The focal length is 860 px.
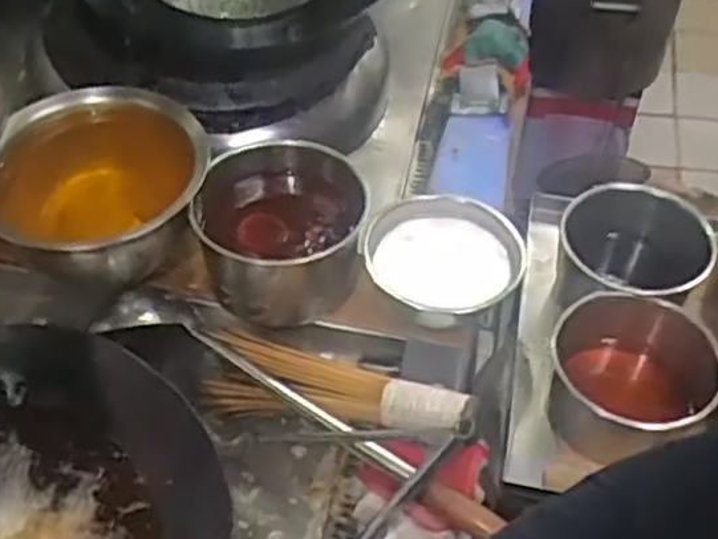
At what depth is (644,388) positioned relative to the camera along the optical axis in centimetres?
93.6

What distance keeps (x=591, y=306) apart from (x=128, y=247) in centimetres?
48.5

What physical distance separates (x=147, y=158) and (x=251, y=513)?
16.45 inches

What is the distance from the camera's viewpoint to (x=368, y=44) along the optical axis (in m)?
1.27

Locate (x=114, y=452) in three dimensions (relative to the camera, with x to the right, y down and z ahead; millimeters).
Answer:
(-229, 171, 793)

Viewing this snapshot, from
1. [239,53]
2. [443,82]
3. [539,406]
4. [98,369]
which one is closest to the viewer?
[98,369]

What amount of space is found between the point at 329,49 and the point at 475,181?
0.869 ft

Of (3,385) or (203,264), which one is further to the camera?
(203,264)

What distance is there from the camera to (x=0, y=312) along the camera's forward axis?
1.04m

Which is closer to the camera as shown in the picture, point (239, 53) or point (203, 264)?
point (203, 264)

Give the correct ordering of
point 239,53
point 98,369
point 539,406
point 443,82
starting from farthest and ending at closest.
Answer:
point 443,82
point 239,53
point 539,406
point 98,369

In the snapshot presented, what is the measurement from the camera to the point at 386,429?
2.732ft

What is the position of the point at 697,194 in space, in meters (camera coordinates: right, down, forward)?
(0.765, -0.173, 2.036)

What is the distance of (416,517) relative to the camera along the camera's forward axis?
2.666ft

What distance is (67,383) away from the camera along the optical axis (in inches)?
32.14

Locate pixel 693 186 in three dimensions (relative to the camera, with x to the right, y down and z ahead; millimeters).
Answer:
(760, -192, 2046)

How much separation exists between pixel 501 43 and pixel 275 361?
55.1cm

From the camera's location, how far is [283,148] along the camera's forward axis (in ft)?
3.18

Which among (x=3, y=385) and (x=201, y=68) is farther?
(x=201, y=68)

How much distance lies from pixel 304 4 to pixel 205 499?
733 mm

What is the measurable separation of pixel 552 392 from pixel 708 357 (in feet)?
0.51

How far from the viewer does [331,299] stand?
3.314 ft

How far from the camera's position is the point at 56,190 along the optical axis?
3.242 feet
